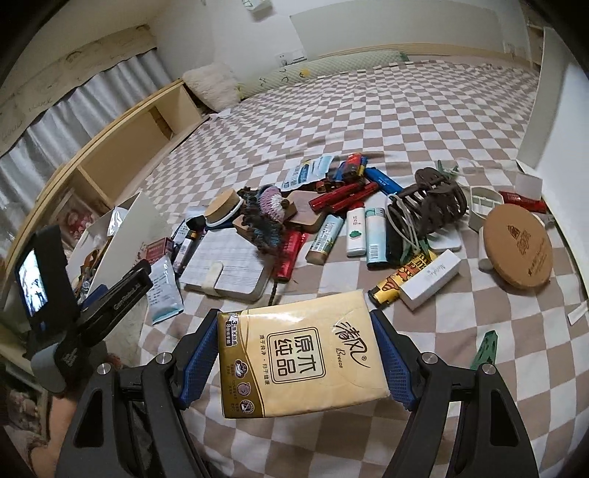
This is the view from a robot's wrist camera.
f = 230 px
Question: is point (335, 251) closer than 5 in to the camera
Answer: No.

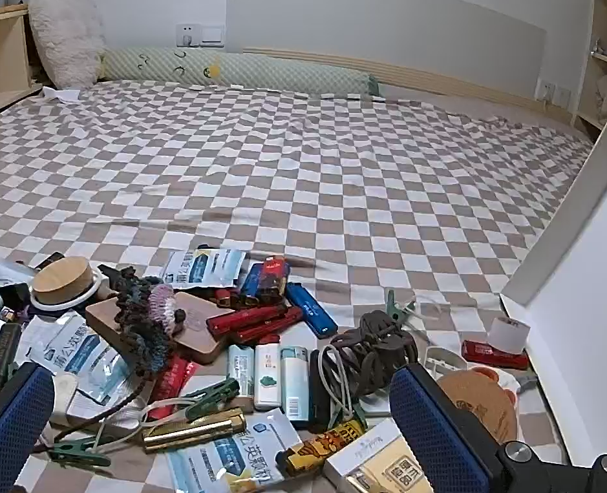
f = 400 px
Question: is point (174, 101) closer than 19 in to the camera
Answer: No.

